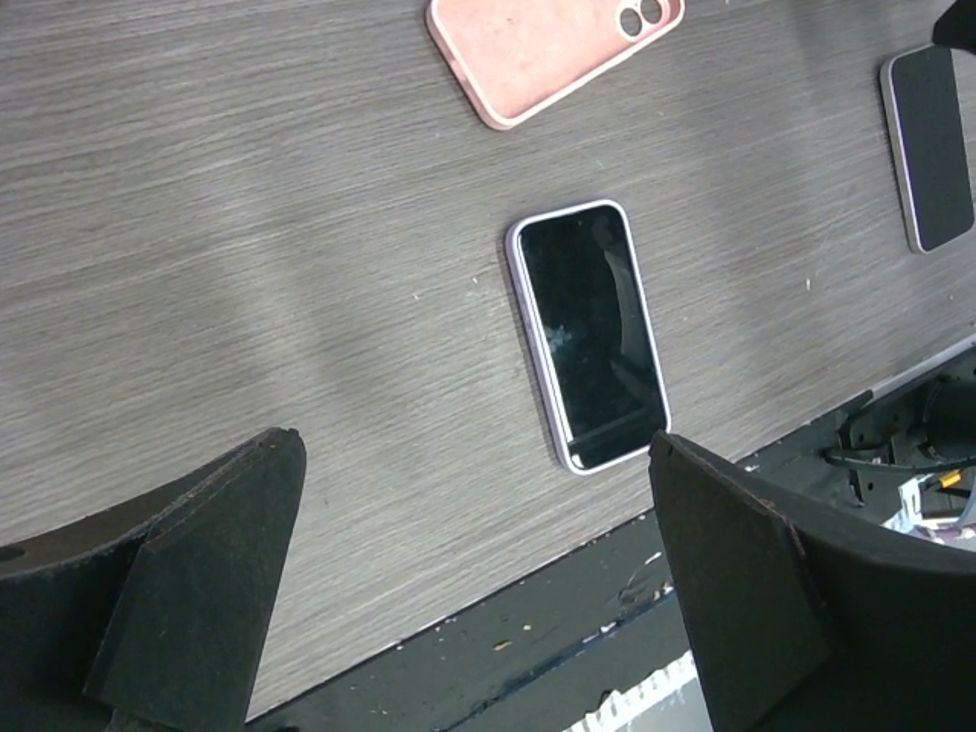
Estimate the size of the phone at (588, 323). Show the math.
Real size ≈ 14.9 cm
Edges: (561, 211), (621, 460)
Apparent size = sqrt((621 - 561)^2 + (460 - 211)^2) = 256 px
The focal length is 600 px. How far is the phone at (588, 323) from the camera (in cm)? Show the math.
Distance from the camera = focal length * real size / apparent size = 600 * 14.9 / 256 = 34.9 cm
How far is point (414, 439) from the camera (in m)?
0.32
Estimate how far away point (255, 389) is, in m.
0.29
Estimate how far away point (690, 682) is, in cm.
40.3
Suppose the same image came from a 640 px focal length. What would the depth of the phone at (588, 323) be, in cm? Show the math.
Distance from the camera = focal length * real size / apparent size = 640 * 14.9 / 256 = 37.2 cm
